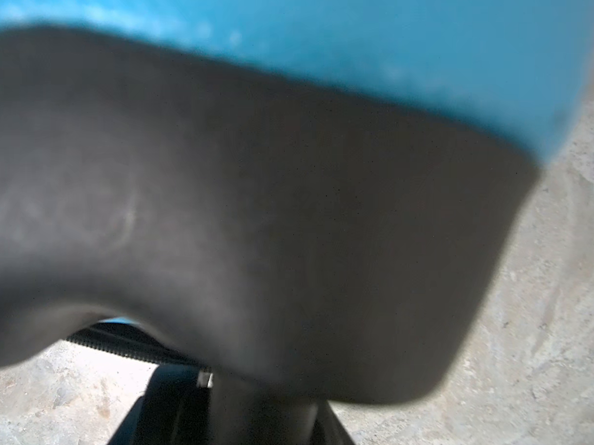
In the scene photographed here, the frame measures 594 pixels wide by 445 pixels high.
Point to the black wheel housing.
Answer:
(176,217)

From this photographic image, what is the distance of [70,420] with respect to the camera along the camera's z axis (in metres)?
0.237

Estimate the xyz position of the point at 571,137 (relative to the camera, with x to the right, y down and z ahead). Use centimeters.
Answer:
(17.1, -5.2, 26.2)

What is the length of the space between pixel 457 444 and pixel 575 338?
10.5 cm

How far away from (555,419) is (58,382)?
37.3cm

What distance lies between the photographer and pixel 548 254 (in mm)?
266

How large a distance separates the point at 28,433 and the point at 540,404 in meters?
0.397

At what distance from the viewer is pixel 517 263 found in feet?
0.867

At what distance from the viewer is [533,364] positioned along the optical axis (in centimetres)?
27.1

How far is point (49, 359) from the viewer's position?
0.232 metres

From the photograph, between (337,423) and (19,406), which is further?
(19,406)

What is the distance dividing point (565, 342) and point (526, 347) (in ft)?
0.080

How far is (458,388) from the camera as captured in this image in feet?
0.875

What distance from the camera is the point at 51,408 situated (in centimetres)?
23.5

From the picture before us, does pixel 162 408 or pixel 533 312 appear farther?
pixel 533 312

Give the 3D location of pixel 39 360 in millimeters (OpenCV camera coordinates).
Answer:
(-214, 108, 232)

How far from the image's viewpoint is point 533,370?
0.888ft
